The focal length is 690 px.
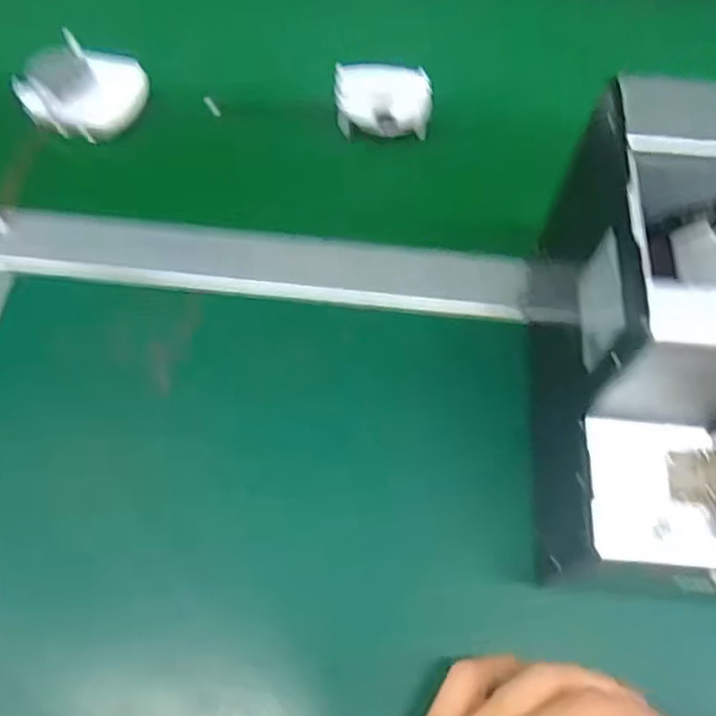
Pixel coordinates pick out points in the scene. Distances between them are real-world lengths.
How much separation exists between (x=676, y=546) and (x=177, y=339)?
0.267 meters

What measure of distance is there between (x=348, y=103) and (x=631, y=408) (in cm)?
26.7

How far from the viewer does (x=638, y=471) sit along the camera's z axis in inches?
10.61

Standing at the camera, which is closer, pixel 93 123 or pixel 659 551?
pixel 659 551

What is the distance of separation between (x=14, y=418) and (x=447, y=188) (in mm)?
714

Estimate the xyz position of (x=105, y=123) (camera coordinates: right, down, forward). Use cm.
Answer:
(-16.9, -15.7, 46.1)

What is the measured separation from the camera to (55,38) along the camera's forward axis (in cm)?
167.1

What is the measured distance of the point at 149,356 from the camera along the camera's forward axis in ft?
1.243

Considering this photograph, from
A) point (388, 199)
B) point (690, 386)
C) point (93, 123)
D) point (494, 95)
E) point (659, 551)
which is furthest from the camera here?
point (494, 95)

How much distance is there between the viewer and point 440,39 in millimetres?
865

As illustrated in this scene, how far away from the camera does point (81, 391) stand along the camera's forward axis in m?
0.367

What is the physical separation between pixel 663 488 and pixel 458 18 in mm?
770

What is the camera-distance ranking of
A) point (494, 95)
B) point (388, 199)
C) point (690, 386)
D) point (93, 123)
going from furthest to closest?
point (494, 95)
point (388, 199)
point (93, 123)
point (690, 386)

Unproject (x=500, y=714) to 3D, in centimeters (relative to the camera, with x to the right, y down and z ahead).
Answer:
(5.1, 12.8, 24.6)

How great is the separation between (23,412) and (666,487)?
0.308m

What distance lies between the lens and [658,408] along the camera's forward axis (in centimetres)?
29.1

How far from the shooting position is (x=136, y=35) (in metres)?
1.776

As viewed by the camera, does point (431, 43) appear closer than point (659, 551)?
No

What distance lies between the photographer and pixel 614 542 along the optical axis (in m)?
0.254

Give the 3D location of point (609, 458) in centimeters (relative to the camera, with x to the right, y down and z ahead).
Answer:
(9.9, 3.9, 27.0)

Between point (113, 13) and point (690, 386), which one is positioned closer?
point (690, 386)

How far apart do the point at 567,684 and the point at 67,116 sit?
0.436m

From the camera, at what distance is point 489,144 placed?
925 millimetres
